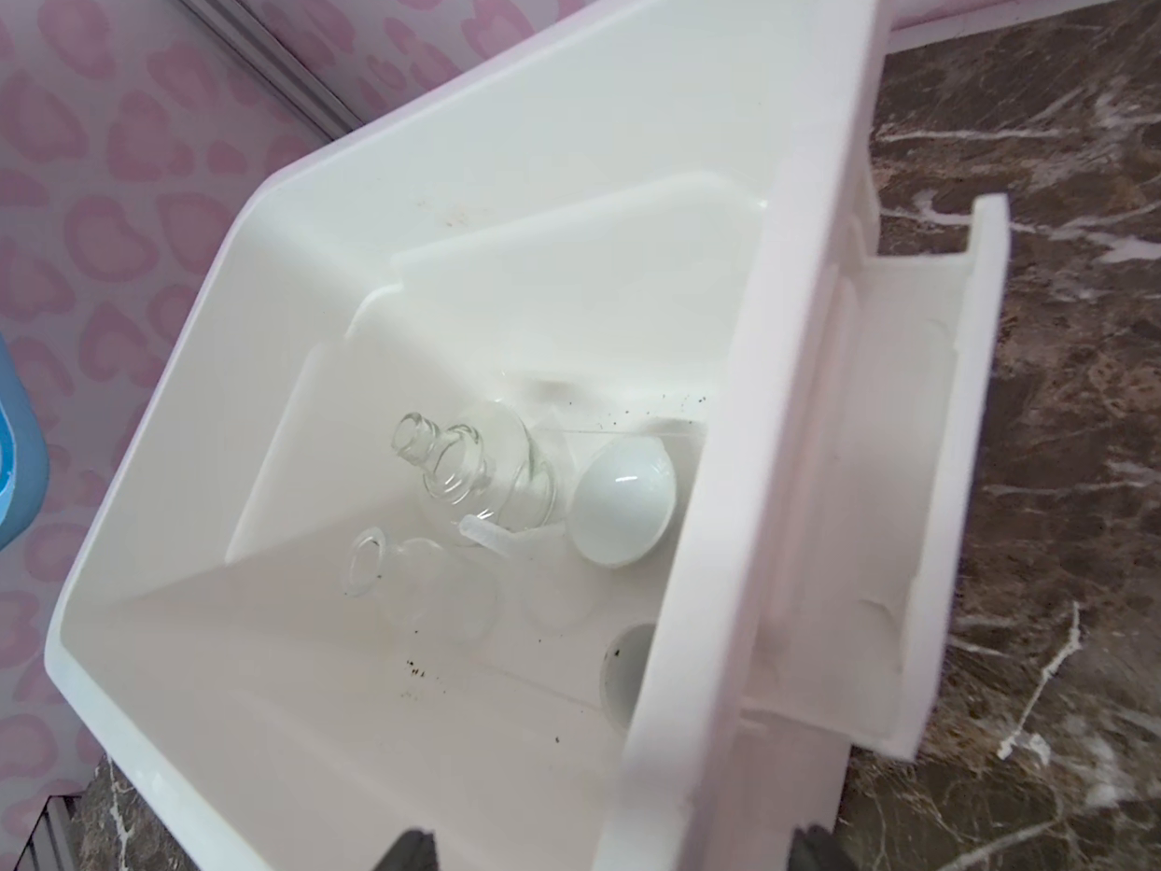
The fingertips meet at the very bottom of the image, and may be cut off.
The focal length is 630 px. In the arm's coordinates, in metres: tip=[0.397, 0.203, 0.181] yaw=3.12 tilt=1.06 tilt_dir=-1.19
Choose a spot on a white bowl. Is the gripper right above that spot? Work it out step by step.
White bowl: at (622, 509)
Spot straight below the gripper: (628, 863)
Offset right in the picture: about -0.100 m
Offset up in the picture: about 0.150 m
Picture right, in the arm's axes = (cos(yaw), sin(yaw)) = (cos(3.12), sin(3.12)) = (-1.000, 0.022)
Picture up, in the arm's axes = (-sin(yaw), cos(yaw)) = (-0.022, -1.000)
Move = offset right * picture right + offset up * picture up = -0.100 * (-1.000, 0.022) + 0.150 * (-0.022, -1.000) = (0.097, -0.152) m
Target = tip + move = (0.397, 0.203) + (0.097, -0.152) = (0.494, 0.051) m
Length of the move = sqrt(0.097^2 + (-0.152)^2) = 0.180 m
Lined up (within 0.02 m)? 0.180 >= 0.02, so no
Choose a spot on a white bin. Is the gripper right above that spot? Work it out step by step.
White bin: at (590, 240)
Spot straight below the gripper: (628, 863)
Offset right in the picture: about -0.048 m
Offset up in the picture: about 0.210 m
Picture right, in the arm's axes = (cos(yaw), sin(yaw)) = (cos(3.12), sin(3.12)) = (-1.000, 0.022)
Picture up, in the arm's axes = (-sin(yaw), cos(yaw)) = (-0.022, -1.000)
Move = offset right * picture right + offset up * picture up = -0.048 * (-1.000, 0.022) + 0.210 * (-0.022, -1.000) = (0.043, -0.211) m
Target = tip + move = (0.397, 0.203) + (0.043, -0.211) = (0.440, -0.008) m
Length of the move = sqrt(0.043^2 + (-0.211)^2) = 0.215 m
Lined up (within 0.02 m)? 0.215 >= 0.02, so no
